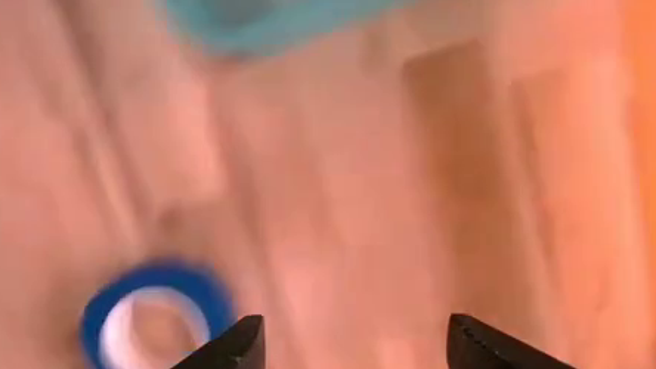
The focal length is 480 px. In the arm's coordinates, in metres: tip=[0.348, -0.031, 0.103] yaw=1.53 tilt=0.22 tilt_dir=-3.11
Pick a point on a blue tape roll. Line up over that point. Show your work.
Blue tape roll: at (169, 275)
Where the gripper would land: (342, 258)
Offset right in the picture ≈ -0.081 m
Offset up in the picture ≈ -0.008 m
Picture right, in the arm's axes = (cos(yaw), sin(yaw)) = (cos(1.53), sin(1.53)) = (0.041, 0.999)
Picture up, in the arm's axes = (-sin(yaw), cos(yaw)) = (-0.999, 0.041)
Move = offset right · picture right + offset up · picture up = -0.081 · (0.041, 0.999) + (-0.008) · (-0.999, 0.041) = (0.005, -0.081) m
Goal = tip + move = (0.348, -0.031) + (0.005, -0.081) = (0.353, -0.112) m
Distance to move = √(0.005² + (-0.081)²) = 0.081 m
Already lined up (within 0.02 m)? 0.081 ≥ 0.02, so no
